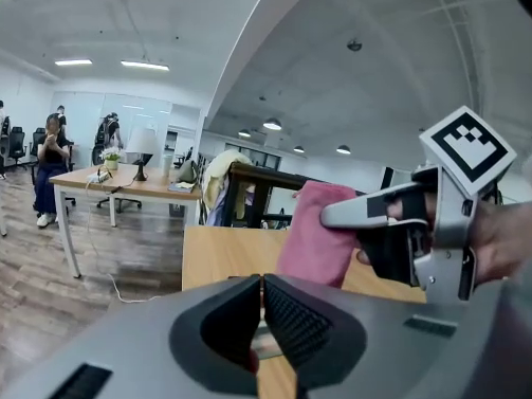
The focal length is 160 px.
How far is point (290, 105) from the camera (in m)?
4.631
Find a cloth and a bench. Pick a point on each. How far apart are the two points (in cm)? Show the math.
Cloth: at (313, 233), depth ≈ 17.3 cm
Bench: at (221, 254), depth ≈ 44.8 cm
Offset in the image plane ≈ 21.4 cm
Depth offset = 44.8 − 17.3 = 27.5 cm
Distance = √(offset in the image plane² + depth offset²) = √(21.4² + 27.5²) = 34.8 cm
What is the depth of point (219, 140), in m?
6.114
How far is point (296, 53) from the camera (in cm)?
244.8
